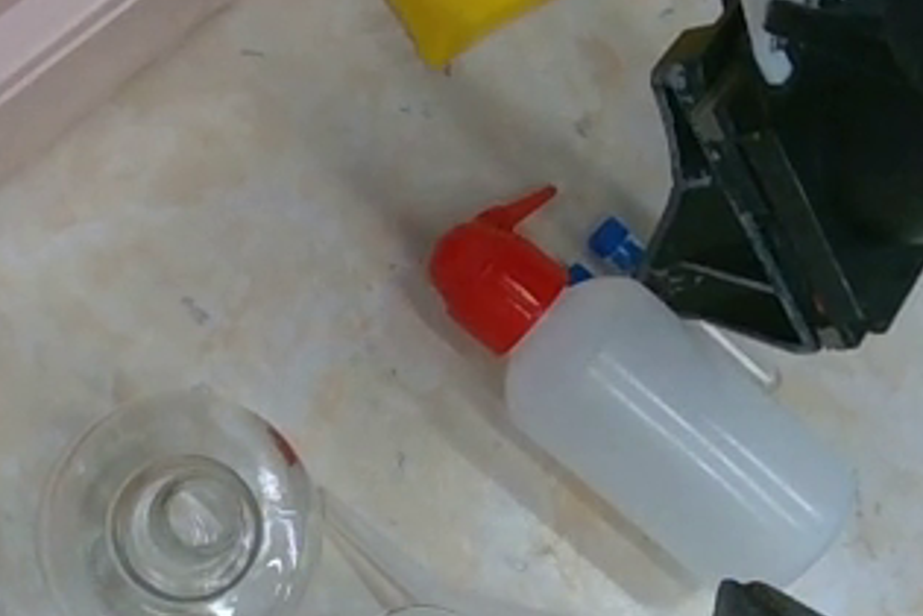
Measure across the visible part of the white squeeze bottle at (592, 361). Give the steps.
Physical size ≈ 15.0 cm
Edges: (452, 233), (811, 562)
Size in the image = √((811 - 452)² + (562 - 233)²) = 487 px
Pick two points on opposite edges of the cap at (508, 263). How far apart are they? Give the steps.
Physical size ≈ 3.8 cm
Edges: (481, 213), (539, 318)
Size in the image = √((539 - 481)² + (318 - 213)²) = 120 px
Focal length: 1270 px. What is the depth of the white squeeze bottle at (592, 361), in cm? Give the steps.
Depth = focal length · physical size / size in the image = 1270 · 15.0 / 487 = 39.1 cm
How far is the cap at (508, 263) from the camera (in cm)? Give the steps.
Depth = focal length · physical size / size in the image = 1270 · 3.8 / 120 = 40.2 cm
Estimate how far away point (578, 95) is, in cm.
44.9
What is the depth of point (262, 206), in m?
0.416
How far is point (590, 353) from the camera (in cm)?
38.3
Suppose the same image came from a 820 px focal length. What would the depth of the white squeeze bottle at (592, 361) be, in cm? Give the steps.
Depth = focal length · physical size / size in the image = 820 · 15.0 / 487 = 25.3 cm
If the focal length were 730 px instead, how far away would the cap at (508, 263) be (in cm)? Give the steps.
Depth = focal length · physical size / size in the image = 730 · 3.8 / 120 = 23.1 cm
